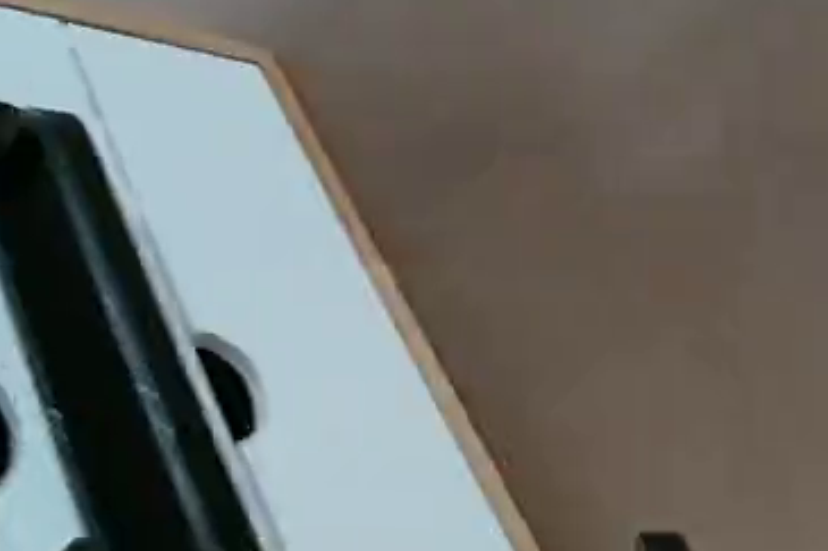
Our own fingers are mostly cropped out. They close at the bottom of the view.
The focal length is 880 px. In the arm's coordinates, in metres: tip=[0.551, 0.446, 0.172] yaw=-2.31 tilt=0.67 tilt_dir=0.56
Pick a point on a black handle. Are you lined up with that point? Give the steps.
Black handle: pixel (114, 413)
Spot straight below the gripper: (722, 414)
Gap right in the picture: about -0.094 m
Gap up in the picture: about 0.014 m
Picture right, in the arm's axes = (cos(yaw), sin(yaw)) = (cos(-2.31), sin(-2.31)) = (-0.674, -0.739)
Picture up, in the arm's axes = (-sin(yaw), cos(yaw)) = (0.739, -0.674)
Move = gap right * picture right + gap up * picture up = -0.094 * (-0.674, -0.739) + 0.014 * (0.739, -0.674) = (0.074, 0.060) m
Goal = tip + move = (0.551, 0.446) + (0.074, 0.060) = (0.625, 0.506) m
Length of the move = sqrt(0.074^2 + 0.060^2) = 0.095 m
Lined up (within 0.02 m)? 0.095 >= 0.02, so no
